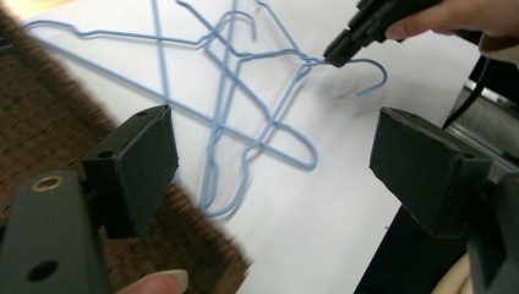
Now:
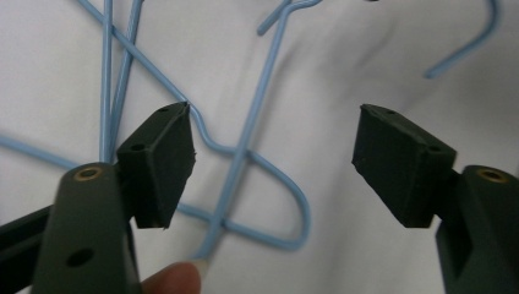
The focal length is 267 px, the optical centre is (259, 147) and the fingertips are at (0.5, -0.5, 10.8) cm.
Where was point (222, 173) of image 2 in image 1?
[262, 125]
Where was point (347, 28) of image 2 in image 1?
[332, 78]
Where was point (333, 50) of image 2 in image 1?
[324, 86]
